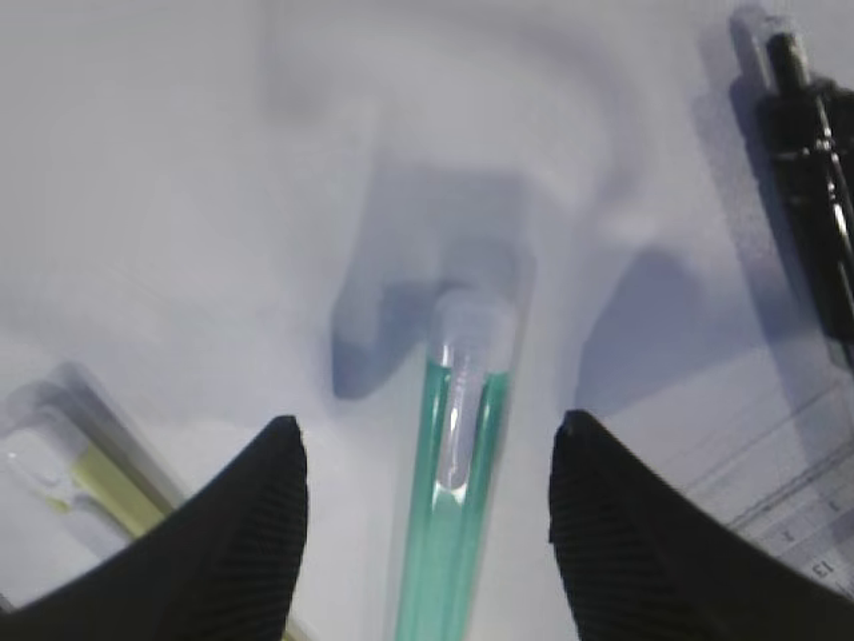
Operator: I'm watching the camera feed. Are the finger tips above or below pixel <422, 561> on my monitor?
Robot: above
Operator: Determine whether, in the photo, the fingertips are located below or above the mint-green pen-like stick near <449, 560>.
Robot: above
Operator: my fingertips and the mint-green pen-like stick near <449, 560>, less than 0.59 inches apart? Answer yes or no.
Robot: no
